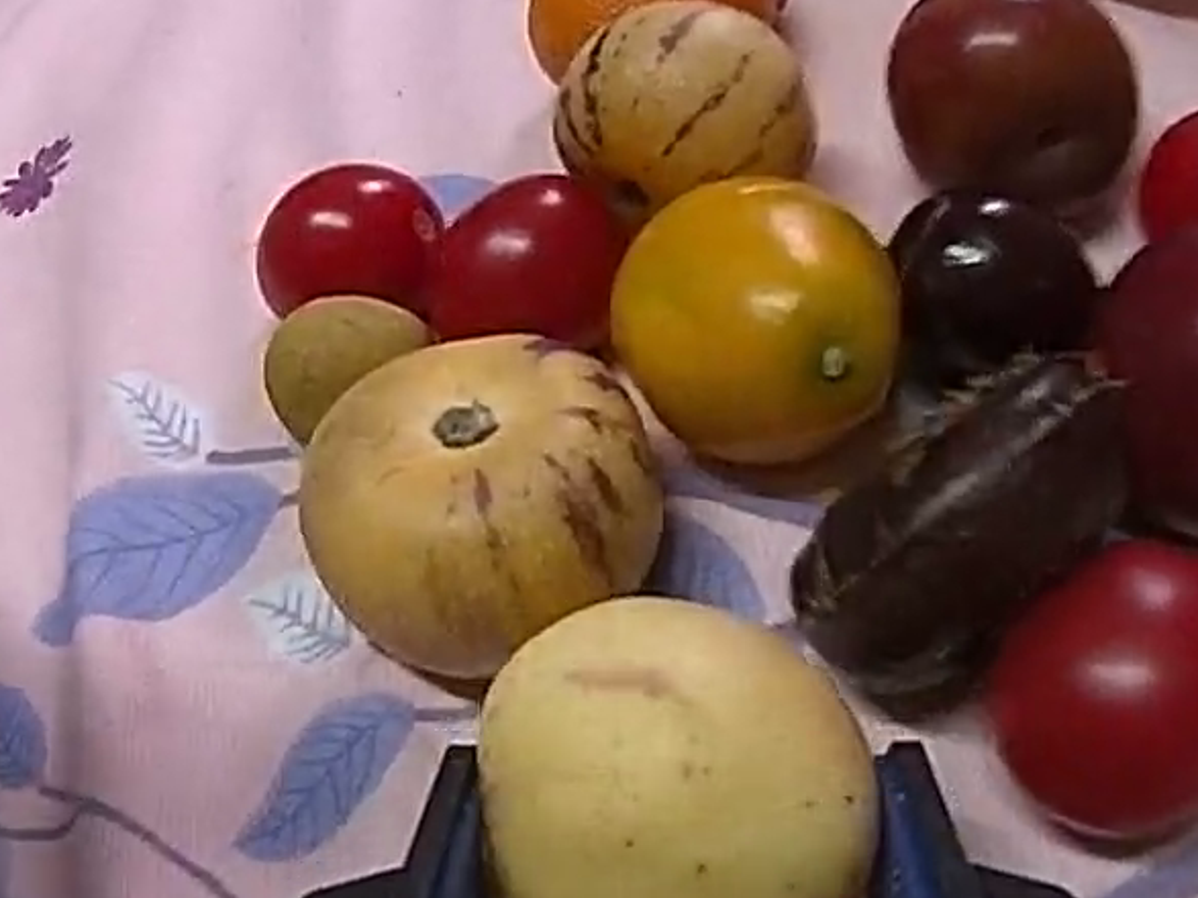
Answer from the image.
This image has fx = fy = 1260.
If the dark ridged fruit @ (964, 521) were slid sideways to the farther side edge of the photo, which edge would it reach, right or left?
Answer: left
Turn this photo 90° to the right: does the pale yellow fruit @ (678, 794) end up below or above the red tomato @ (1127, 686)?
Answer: above
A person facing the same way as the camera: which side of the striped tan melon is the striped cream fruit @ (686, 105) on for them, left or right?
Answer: right
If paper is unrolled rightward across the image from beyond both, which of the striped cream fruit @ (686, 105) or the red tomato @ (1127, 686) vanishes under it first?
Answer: the striped cream fruit
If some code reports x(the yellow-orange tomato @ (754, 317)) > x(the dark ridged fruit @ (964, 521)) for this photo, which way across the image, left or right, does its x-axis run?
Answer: left
